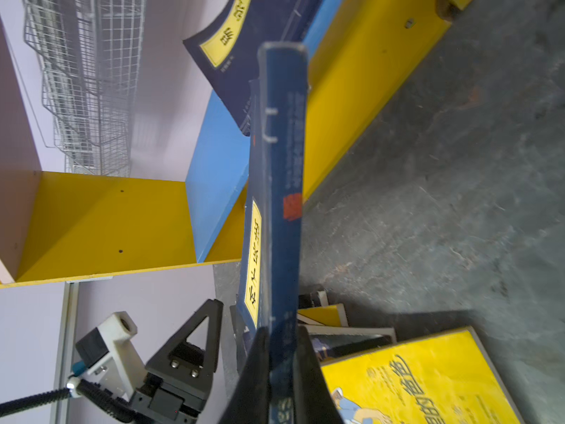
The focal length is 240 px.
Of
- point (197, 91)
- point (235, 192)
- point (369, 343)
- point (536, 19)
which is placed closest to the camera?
point (536, 19)

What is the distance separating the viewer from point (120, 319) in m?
0.26

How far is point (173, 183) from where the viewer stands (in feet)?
1.77

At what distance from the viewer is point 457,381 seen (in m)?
0.20

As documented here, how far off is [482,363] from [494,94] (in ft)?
0.68

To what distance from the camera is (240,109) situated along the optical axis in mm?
248

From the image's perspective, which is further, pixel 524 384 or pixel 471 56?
pixel 471 56

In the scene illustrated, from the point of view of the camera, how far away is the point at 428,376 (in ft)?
0.68

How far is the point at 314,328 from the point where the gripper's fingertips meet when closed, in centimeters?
24.2

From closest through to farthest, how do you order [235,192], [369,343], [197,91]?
1. [369,343]
2. [235,192]
3. [197,91]

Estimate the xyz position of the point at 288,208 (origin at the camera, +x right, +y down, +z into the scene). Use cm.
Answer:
(0.2, -0.1, 6.1)

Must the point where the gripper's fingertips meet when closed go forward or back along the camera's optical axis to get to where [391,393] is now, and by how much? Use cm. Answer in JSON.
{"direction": "forward", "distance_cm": 13.2}

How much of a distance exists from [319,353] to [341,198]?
0.19 metres

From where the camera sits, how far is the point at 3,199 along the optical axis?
11.32 inches

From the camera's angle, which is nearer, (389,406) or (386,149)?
(389,406)

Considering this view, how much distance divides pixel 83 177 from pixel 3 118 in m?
0.19

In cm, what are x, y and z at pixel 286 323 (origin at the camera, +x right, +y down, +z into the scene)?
(0.1, 3.1, 7.2)

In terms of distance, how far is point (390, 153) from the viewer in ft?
0.93

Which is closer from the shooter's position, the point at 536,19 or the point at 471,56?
the point at 536,19

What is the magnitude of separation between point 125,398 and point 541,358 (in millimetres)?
352

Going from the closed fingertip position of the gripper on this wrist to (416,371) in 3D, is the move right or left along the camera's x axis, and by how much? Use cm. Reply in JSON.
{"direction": "right", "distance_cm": 12.0}

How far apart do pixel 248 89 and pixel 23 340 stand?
0.78 metres

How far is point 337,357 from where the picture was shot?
0.953ft

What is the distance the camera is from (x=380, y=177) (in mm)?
295

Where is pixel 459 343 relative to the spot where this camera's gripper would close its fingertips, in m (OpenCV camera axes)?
(0.144, 0.050, 0.099)

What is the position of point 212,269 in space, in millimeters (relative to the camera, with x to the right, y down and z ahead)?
(-246, 185, 831)

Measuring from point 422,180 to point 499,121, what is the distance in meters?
0.08
